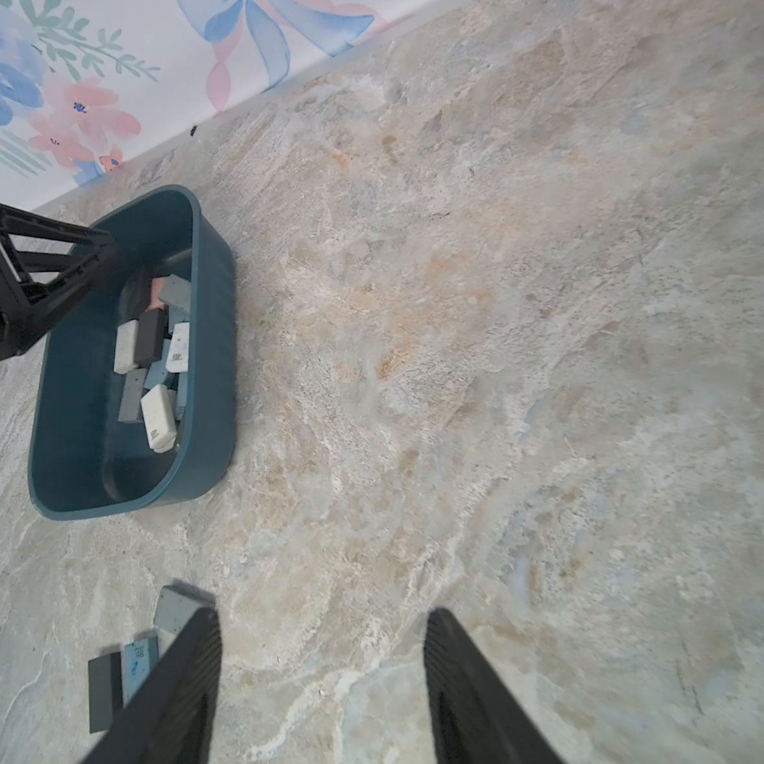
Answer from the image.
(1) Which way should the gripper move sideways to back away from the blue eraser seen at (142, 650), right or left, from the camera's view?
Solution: Right.
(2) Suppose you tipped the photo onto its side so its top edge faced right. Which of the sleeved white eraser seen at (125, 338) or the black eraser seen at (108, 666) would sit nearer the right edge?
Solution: The sleeved white eraser.
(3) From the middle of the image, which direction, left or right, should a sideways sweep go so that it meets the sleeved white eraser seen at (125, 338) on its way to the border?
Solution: Left.
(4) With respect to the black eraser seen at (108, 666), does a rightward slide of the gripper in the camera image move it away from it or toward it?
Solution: Away from it.
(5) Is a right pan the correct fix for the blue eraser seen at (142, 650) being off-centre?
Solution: No.
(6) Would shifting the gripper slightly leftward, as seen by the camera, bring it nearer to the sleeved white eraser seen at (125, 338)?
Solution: Yes.
